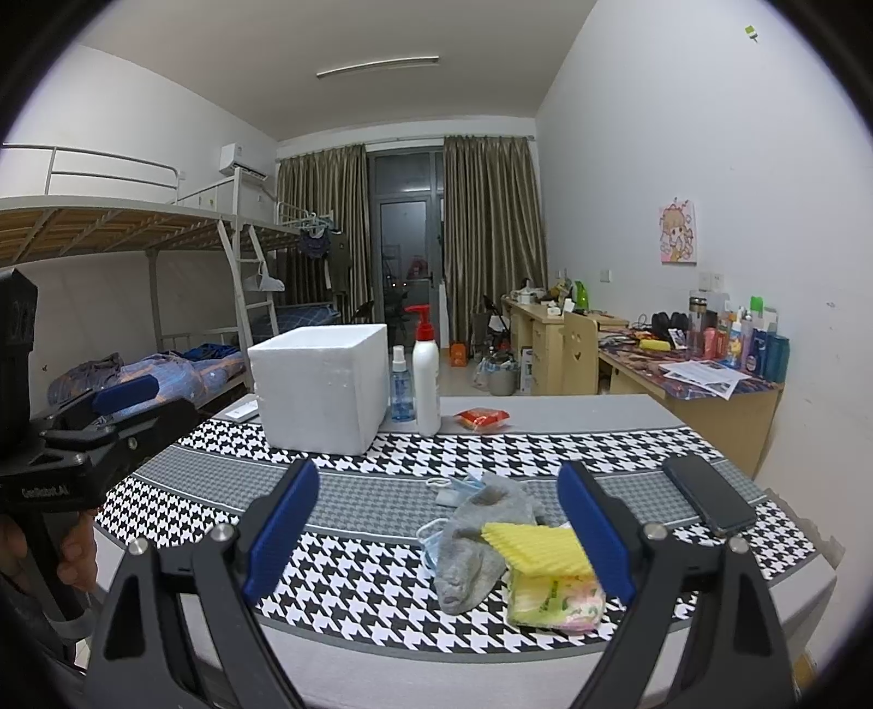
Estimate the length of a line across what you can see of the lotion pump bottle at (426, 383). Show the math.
Actual size ≈ 20.0 cm
Edges: (420, 305), (431, 436)
Apparent size = sqrt((431 - 420)^2 + (436 - 305)^2) = 131 px
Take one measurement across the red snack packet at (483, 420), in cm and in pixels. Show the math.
Actual size ≈ 8.0 cm
Edges: (457, 420), (506, 420)
Apparent size = 506 - 457 = 49 px
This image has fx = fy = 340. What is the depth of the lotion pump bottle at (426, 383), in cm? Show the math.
Depth = focal length * actual size / apparent size = 340 * 20.0 / 131 = 51.9 cm
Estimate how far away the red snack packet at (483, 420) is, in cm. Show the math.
Depth = focal length * actual size / apparent size = 340 * 8.0 / 49 = 55.5 cm
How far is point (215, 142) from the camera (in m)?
2.27
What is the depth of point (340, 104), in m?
2.81
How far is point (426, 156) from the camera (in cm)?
360.1
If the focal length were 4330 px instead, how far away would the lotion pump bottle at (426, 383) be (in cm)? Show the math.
Depth = focal length * actual size / apparent size = 4330 * 20.0 / 131 = 661.1 cm
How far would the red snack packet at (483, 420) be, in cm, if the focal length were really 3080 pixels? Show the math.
Depth = focal length * actual size / apparent size = 3080 * 8.0 / 49 = 502.9 cm
